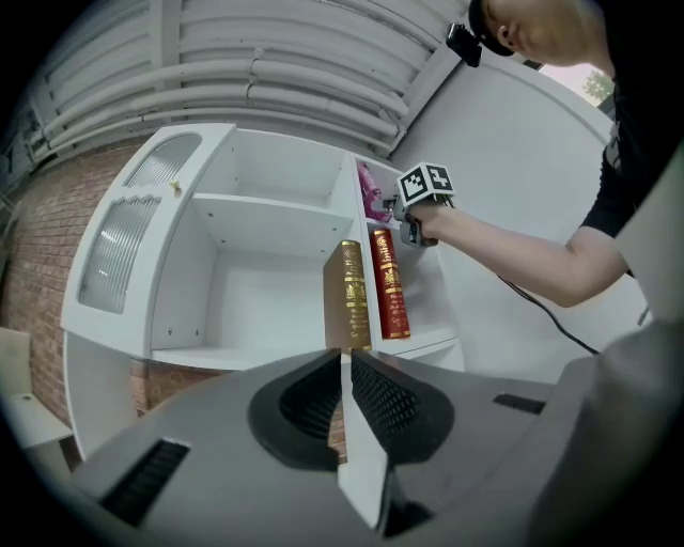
Is the distance from the camera to the brown book at [350, 294] greater than the distance to the red book at [390, 283]? Answer in JSON. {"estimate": false}
What's the z-distance of point [323, 256] from the camera, in inches? Answer in JSON. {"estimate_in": 22.5}
At what distance from the camera does point [204, 323] appear, in inches? Answer in JSON. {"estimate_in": 14.2}
Which of these is closer to the viewer: point [403, 170] or point [283, 261]? Answer in JSON. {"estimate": "point [283, 261]"}
Where along the depth axis is point [269, 314], counting from the camera, in inches? Answer in JSON. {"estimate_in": 17.8}
What's the depth of point [307, 156] in this frame, in inches? Answer in JSON. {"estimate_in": 19.8}
Give me the range from the camera to point [372, 231]. (Unit: inches) Answer in JSON. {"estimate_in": 16.6}
In three-dimensional space, how far apart are the brown book at [350, 294] and the red book at [390, 283], in inches? Answer in JSON. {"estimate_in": 4.6}
